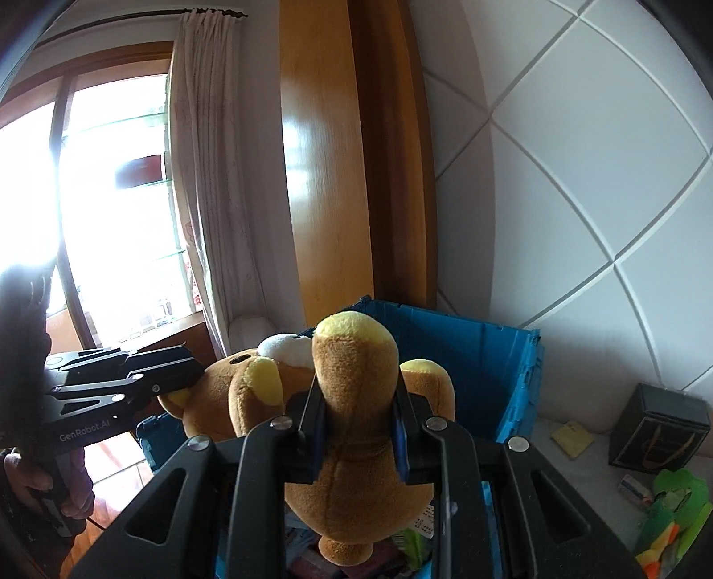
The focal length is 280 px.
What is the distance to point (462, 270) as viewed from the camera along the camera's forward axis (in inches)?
25.71

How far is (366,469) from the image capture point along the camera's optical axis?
0.09 meters

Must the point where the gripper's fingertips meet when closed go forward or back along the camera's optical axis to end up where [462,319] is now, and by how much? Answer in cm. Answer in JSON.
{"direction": "forward", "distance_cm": 39.8}

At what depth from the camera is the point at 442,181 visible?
23.83 inches

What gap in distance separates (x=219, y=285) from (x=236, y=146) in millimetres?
705

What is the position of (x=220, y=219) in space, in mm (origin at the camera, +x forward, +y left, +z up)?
(1136, 638, 388)

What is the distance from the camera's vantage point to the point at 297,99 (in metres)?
0.61

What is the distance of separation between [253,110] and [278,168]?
16.02 inches

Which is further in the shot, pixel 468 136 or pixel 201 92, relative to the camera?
pixel 201 92

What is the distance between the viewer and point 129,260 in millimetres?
1032

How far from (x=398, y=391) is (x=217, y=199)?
128.5 cm

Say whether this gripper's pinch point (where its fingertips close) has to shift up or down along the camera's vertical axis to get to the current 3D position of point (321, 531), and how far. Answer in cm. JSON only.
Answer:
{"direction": "down", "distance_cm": 5.9}

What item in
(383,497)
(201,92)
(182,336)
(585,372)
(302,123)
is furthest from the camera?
(182,336)

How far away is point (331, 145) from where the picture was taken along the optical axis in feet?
1.95

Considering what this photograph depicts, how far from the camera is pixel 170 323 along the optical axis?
1284mm

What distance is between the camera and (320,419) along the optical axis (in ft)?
0.27

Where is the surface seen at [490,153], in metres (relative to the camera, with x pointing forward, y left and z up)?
(0.500, -0.304, 0.335)

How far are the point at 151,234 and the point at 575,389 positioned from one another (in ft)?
5.98

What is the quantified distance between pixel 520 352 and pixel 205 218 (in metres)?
1.17

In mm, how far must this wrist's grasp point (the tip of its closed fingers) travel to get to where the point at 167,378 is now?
123

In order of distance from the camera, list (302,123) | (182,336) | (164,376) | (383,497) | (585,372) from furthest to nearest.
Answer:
(182,336), (302,123), (585,372), (164,376), (383,497)

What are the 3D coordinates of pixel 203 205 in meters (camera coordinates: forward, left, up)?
(0.959, 0.630, 0.397)

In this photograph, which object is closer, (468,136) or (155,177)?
(468,136)

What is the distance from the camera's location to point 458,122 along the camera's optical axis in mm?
516

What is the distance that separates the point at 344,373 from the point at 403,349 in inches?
22.65

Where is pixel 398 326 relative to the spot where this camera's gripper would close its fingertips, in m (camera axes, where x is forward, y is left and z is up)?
(0.507, -0.098, -0.021)

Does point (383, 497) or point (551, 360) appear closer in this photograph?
point (383, 497)
